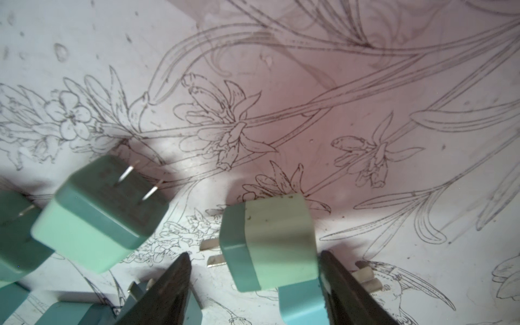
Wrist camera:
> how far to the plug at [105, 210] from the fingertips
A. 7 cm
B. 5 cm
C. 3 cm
A. 7 cm
